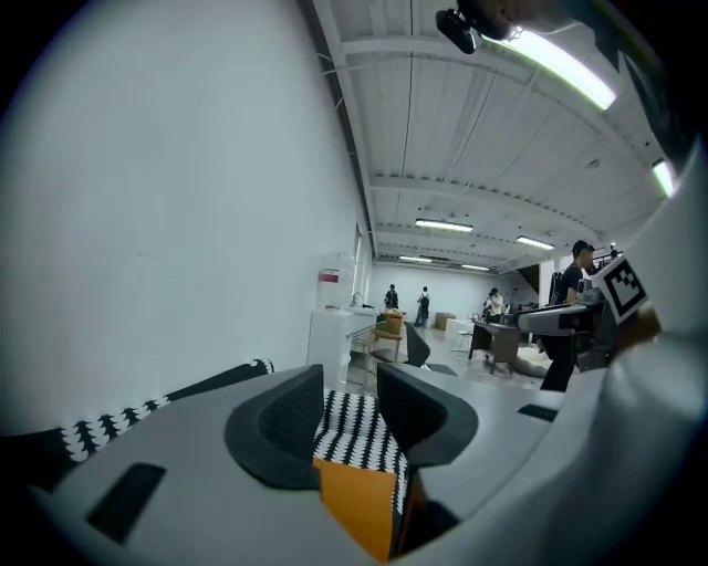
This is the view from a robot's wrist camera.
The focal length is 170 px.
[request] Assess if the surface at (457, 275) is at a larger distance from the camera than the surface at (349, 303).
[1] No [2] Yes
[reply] 2
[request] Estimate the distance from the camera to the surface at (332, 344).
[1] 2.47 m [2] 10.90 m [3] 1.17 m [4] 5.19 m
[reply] 3
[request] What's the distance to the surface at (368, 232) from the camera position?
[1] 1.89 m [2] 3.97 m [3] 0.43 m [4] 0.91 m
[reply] 2
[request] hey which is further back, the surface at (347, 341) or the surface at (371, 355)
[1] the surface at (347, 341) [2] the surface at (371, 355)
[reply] 2
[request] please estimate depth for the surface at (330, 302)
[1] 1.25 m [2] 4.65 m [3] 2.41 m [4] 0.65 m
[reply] 1
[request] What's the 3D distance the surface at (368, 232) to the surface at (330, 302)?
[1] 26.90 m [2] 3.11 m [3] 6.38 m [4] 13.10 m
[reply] 2
